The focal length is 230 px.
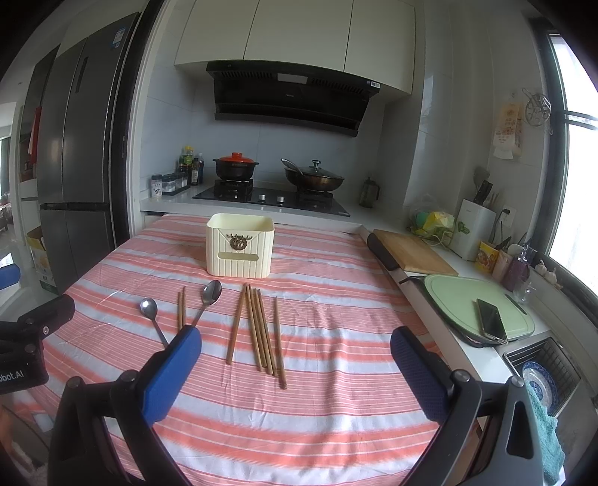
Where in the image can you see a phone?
(492,320)

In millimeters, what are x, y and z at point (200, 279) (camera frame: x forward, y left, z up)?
(511, 223, -51)

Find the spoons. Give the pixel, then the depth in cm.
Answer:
(206, 299), 44.2 cm

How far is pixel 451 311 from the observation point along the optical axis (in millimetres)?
401

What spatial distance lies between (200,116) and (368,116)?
3.590 feet

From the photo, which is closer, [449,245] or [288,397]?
[288,397]

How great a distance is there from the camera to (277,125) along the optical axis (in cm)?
126.4

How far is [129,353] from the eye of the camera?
0.28m

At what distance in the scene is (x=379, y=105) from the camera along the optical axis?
1197 mm

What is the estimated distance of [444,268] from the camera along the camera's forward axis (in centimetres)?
60.3

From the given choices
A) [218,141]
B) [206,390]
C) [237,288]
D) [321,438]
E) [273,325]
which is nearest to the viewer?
[321,438]

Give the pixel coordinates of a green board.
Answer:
[456,299]

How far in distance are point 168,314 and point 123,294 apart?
140 mm

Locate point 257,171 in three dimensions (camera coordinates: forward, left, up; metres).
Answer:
(1.383, 0.238, 0.556)

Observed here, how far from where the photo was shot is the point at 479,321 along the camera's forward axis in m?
0.37

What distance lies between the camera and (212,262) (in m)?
0.52

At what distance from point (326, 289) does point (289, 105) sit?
1.08 metres

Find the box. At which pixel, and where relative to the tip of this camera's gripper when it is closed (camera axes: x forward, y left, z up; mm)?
(240,245), offset (382, 125, 66)

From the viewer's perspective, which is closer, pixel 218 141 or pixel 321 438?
pixel 321 438

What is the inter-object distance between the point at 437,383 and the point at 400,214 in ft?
3.63

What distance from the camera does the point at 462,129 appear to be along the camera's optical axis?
2.398 ft
